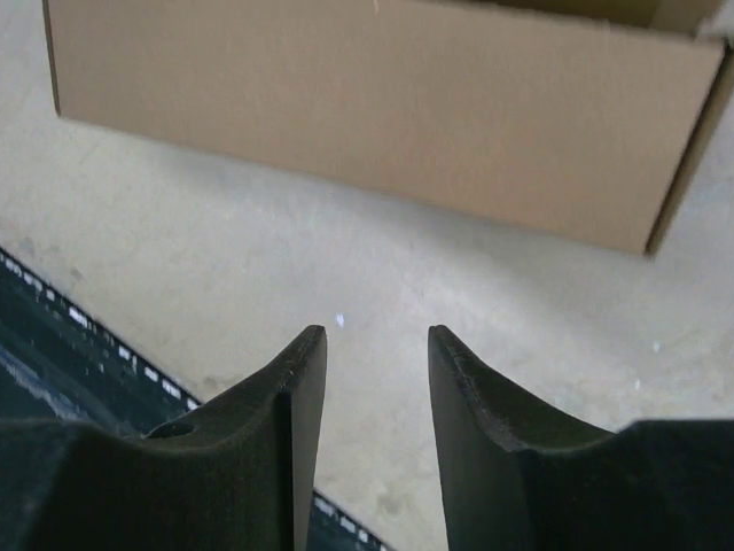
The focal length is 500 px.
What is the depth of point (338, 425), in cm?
26.8
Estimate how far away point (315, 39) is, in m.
0.124
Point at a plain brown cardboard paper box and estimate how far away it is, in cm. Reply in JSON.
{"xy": [528, 117], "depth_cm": 11.4}
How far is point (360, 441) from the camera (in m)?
0.267
